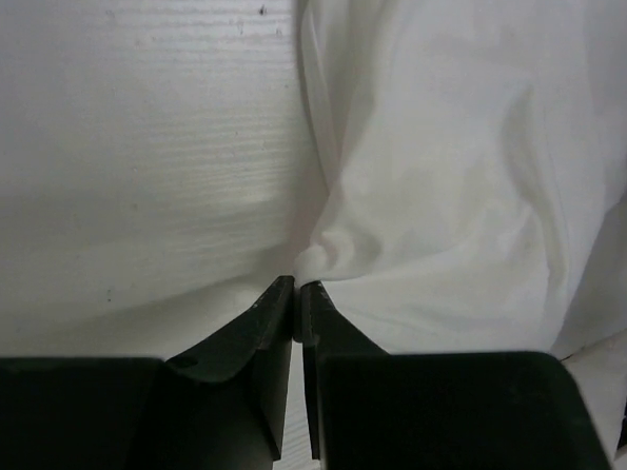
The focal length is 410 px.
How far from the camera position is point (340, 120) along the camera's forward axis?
6.54 inches

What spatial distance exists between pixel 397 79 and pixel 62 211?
0.136 meters

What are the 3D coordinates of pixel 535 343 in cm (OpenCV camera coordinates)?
(14.3, 6.9, 26.2)

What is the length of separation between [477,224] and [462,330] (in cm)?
5.9

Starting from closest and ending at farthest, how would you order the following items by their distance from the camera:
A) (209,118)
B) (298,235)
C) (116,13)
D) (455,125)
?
(116,13) → (209,118) → (298,235) → (455,125)

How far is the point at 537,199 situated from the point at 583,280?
3.66 inches

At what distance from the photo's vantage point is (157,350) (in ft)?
0.521

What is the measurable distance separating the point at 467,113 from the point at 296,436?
178 millimetres

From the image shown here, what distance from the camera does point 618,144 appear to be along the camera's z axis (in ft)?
0.863

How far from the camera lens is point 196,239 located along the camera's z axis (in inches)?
6.14

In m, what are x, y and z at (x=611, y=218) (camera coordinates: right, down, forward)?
(0.203, -0.011, 0.279)

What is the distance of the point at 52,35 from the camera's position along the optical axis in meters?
0.121

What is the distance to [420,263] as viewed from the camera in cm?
20.1

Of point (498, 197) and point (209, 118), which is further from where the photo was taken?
point (498, 197)

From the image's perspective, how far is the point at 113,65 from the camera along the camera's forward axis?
130 mm

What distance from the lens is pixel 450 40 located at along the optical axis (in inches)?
7.18

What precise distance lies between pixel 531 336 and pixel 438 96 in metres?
0.167

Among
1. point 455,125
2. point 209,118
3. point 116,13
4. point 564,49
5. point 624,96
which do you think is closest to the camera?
point 116,13

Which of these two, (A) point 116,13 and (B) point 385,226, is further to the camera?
(B) point 385,226

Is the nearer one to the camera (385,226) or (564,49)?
(385,226)

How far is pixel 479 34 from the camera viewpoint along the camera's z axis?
0.621 feet

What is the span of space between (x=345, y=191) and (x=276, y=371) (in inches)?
3.39

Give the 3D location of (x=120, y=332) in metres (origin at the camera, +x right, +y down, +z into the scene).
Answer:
(-0.072, 0.036, 0.151)
